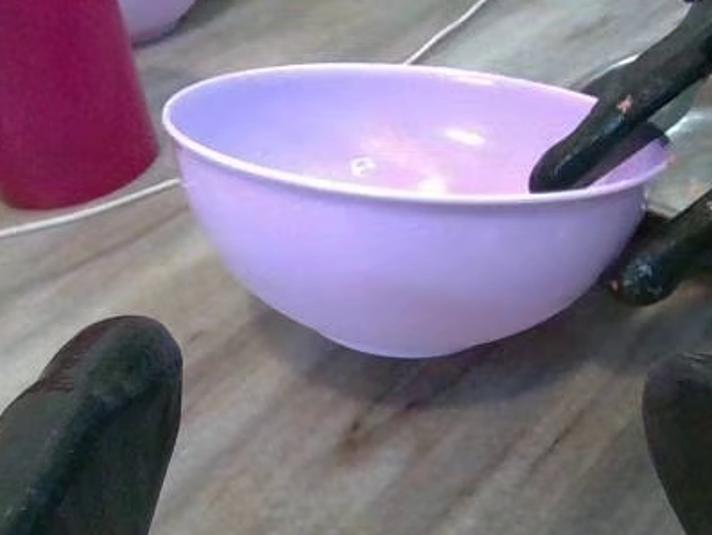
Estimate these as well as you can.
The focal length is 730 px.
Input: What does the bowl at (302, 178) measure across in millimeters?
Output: 120 millimetres
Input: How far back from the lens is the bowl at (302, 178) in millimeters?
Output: 168 millimetres
